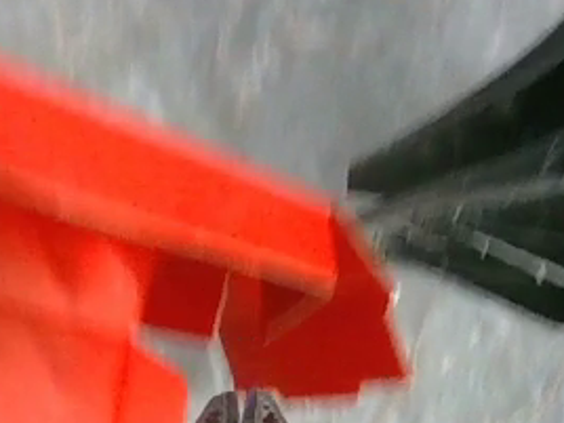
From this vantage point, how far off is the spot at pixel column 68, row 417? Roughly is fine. I'd say 9 in.
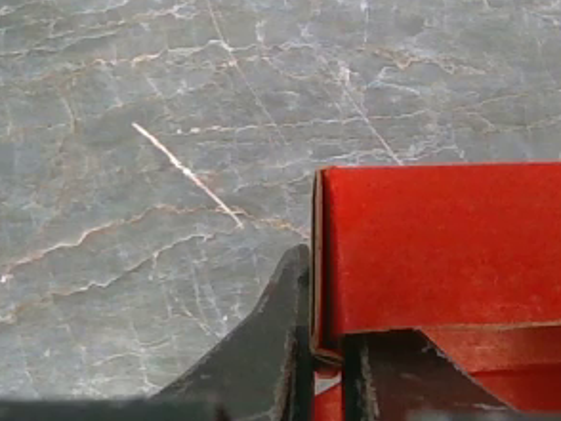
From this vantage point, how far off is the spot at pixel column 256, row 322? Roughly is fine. I'd say 4 in.
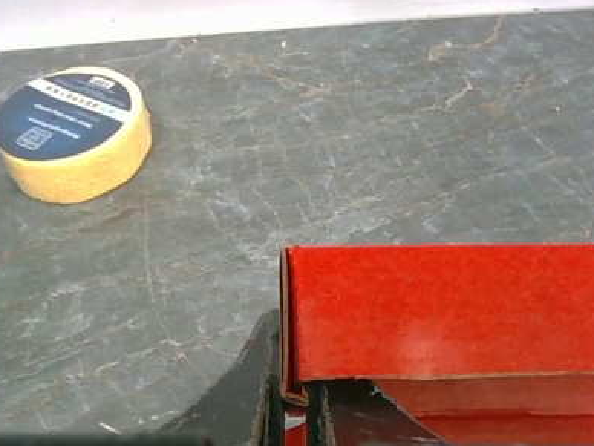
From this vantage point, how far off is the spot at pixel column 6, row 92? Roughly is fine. I'd say 20 in.
